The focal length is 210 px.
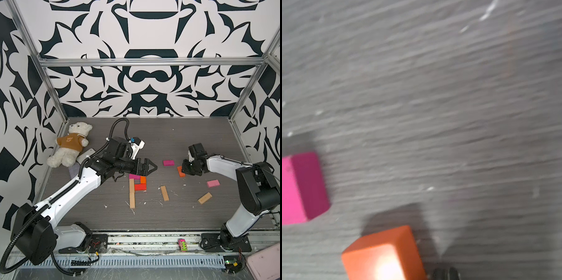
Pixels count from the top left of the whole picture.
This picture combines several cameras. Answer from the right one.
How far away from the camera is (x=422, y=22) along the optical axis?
8.8cm

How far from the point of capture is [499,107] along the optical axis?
0.079 m

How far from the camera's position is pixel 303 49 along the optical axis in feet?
0.359

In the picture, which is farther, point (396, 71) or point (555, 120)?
point (396, 71)

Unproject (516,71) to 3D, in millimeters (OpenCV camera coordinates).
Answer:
(35, -24, 76)

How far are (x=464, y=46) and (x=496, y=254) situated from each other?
3.18 inches

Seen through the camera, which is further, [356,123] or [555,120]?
[356,123]

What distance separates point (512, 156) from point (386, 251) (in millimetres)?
62

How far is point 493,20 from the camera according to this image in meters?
0.078

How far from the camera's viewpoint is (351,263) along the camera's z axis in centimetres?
8.9

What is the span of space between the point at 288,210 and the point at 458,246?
0.078m

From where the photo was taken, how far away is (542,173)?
0.245ft

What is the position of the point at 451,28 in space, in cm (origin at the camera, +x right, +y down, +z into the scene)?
(1.2, -4.0, 8.4)

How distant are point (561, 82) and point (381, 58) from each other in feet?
0.237

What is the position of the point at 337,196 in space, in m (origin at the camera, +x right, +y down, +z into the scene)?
(-0.041, 0.027, 0.109)

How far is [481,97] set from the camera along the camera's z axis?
8.1 cm

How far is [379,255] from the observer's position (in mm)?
85

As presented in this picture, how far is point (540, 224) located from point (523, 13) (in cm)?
7.4

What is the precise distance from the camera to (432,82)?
0.289 feet

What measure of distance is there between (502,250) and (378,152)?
0.068m
